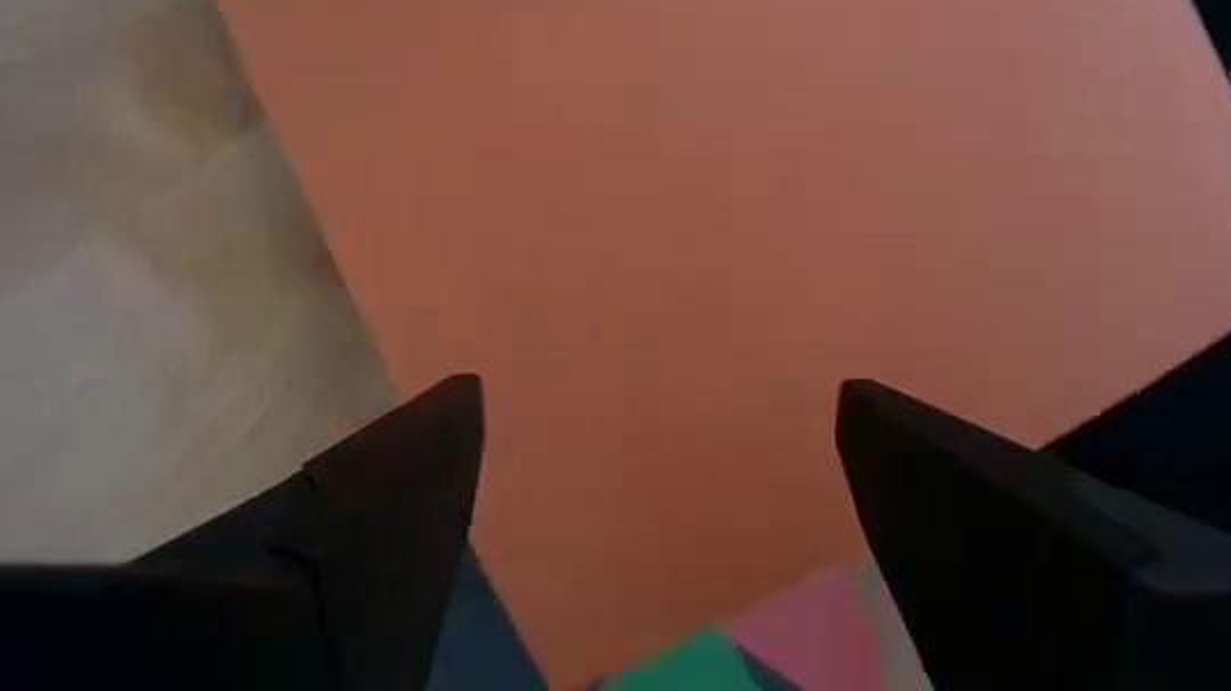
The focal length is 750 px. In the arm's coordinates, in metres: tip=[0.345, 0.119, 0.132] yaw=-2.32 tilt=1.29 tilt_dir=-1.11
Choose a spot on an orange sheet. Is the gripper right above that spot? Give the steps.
Orange sheet: at (752, 132)
Spot straight below the gripper: (196, 616)
Error right in the image ≈ 0.020 m
Error up in the image ≈ 0.079 m
Image right, in the arm's axes = (cos(yaw), sin(yaw)) = (cos(-2.32), sin(-2.32)) = (-0.681, -0.732)
Image up, in the arm's axes = (-sin(yaw), cos(yaw)) = (0.732, -0.681)
Move = error right × image right + error up × image up = 0.020 × (-0.681, -0.732) + 0.079 × (0.732, -0.681) = (0.044, -0.068) m
New position = tip + move = (0.345, 0.119) + (0.044, -0.068) = (0.389, 0.051) m
Length of the move = √(0.044² + (-0.068)²) = 0.081 m
Lined up (within 0.02 m)? 0.081 ≥ 0.02, so no
